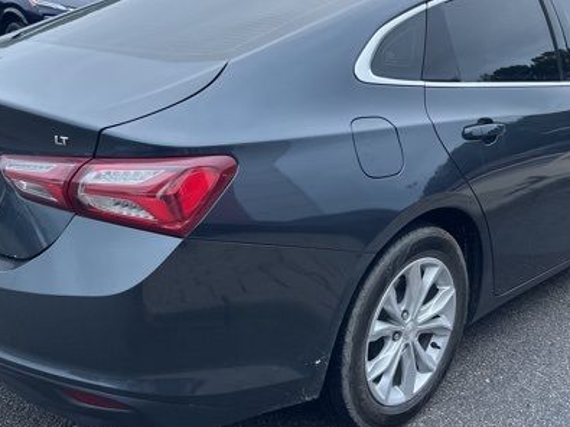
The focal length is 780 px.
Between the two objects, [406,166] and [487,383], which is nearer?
[406,166]

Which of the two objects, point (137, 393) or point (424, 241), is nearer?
point (137, 393)

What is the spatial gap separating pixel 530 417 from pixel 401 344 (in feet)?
2.13

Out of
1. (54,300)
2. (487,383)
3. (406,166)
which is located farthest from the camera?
(487,383)

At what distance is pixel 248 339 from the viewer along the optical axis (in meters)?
2.27

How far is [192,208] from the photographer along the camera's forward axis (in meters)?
2.10

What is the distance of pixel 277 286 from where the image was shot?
7.45 feet

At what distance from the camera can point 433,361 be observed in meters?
2.97

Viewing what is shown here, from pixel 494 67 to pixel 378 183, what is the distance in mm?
1021

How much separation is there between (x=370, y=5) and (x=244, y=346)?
1.32m

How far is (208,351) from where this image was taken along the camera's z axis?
2201mm

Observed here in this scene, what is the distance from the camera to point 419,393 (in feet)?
9.57

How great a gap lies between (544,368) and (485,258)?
2.22 ft

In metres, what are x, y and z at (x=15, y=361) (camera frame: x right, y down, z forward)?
(-0.77, 0.42, 2.24)

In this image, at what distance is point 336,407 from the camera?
2667 mm

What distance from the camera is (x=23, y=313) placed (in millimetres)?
2186

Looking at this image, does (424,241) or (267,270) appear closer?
(267,270)

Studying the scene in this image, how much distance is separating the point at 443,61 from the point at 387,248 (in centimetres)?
82

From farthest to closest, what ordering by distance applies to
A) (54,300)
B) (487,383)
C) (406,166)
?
(487,383)
(406,166)
(54,300)

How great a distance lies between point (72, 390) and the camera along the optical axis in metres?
2.16

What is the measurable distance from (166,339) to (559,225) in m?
2.09

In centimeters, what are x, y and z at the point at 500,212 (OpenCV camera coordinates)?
(84, 0, 305)

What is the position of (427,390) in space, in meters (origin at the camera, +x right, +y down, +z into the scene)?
(0.54, 0.67, 2.96)
